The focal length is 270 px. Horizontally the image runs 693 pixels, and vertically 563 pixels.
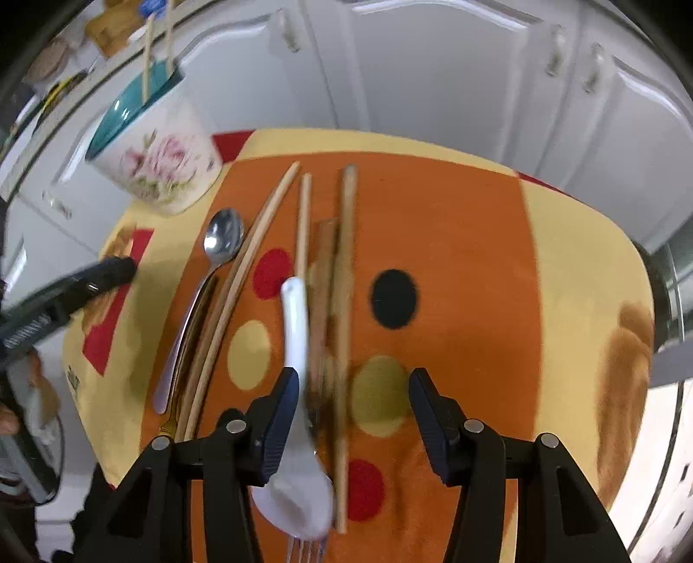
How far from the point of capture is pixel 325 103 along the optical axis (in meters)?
0.446

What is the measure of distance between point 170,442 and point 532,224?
0.224 m

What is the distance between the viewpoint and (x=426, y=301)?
14.3cm

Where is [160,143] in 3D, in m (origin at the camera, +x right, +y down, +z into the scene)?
(-0.153, -0.133, 0.145)

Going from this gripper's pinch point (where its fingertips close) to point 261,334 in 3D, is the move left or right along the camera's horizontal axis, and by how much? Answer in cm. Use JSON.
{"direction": "left", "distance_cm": 5.3}

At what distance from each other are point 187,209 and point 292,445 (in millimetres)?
236

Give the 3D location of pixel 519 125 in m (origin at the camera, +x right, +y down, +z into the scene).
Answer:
(0.311, -0.333, 0.327)

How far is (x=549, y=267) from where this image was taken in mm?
134

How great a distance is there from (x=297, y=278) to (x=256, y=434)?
9.4 centimetres

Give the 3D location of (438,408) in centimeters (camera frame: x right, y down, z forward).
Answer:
(3.0, 3.4, 8.3)

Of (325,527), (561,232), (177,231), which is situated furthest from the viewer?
(177,231)

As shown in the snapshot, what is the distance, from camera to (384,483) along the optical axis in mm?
112

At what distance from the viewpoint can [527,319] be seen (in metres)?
0.128

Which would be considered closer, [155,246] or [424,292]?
[424,292]

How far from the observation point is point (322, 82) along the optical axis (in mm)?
393

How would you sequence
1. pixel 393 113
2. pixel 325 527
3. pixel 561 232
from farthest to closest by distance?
pixel 393 113 > pixel 561 232 > pixel 325 527

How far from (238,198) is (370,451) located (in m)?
0.213

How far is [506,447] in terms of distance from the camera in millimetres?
66

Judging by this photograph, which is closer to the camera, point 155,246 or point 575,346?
point 575,346

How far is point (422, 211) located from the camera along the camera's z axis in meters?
0.163

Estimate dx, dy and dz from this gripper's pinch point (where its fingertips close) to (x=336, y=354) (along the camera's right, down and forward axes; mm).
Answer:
(-8, -11, 12)

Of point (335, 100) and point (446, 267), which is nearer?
point (446, 267)

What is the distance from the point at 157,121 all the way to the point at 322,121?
18.68 inches

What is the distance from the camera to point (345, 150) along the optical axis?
0.198 m

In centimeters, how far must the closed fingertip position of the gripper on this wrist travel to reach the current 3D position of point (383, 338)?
2.9

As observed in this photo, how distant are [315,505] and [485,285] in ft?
0.490

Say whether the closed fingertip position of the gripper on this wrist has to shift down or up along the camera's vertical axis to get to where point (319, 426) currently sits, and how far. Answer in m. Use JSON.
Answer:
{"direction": "down", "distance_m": 0.025}
